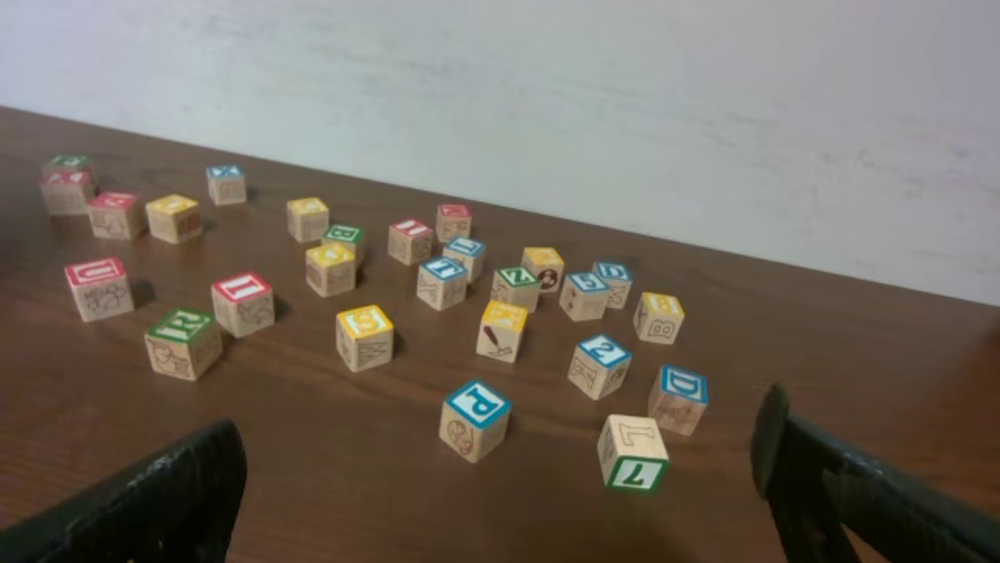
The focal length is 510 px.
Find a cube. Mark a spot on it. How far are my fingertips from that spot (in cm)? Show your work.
Where the fingertips would meet: at (494, 465), depth ~ 9.5 cm
Cube: at (630, 443), depth ~ 29.0 cm
Ahead = object depth - fingertip depth = 29.0 - 9.5 = 19.5 cm
Right of the fingertips ~ 7.8 cm
Down from the fingertips ~ 5.9 cm
Total distance = sqrt(ahead**2 + right**2 + down**2) = sqrt(19.5**2 + 7.8**2 + 5.9**2) = 21.8 cm
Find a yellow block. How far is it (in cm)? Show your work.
Pixel: (505, 315)
Opposite edges: (486, 311), (525, 321)
Size in the image = sqrt((525 - 486)**2 + (321 - 311)**2) = 40 px
Actual size ~ 3.0 cm
Depth = focal length * actual size / size in the image = 510 * 3.0 / 40 = 38.2 cm
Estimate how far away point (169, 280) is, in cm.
39.9
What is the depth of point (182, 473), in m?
0.073
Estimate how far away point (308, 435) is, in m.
0.296
